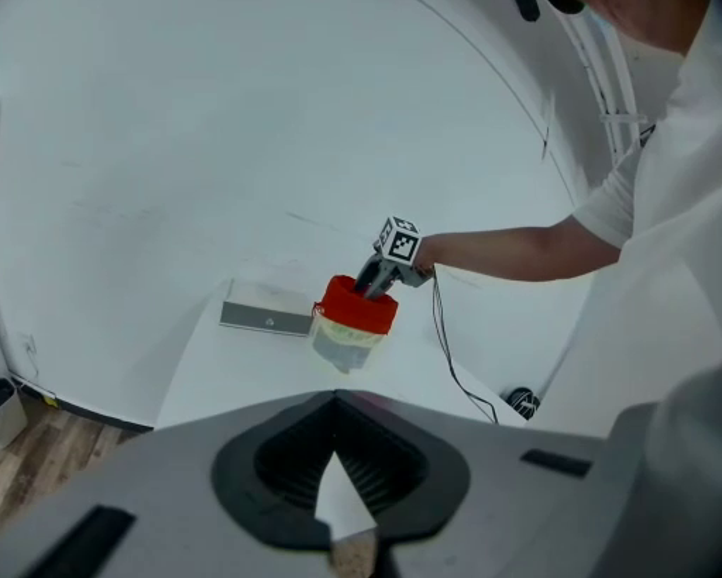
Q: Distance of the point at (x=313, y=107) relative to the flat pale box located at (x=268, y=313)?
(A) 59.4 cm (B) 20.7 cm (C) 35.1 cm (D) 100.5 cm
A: (A) 59.4 cm
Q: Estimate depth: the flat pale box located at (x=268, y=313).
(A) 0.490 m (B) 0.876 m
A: (A) 0.490 m
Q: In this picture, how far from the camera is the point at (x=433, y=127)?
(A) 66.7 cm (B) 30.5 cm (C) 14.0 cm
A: (A) 66.7 cm
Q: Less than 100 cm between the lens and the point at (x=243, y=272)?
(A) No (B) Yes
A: (B) Yes
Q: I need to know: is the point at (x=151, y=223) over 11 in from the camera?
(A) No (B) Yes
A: (B) Yes
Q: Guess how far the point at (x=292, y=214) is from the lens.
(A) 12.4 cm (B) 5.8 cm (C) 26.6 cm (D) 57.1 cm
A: (D) 57.1 cm
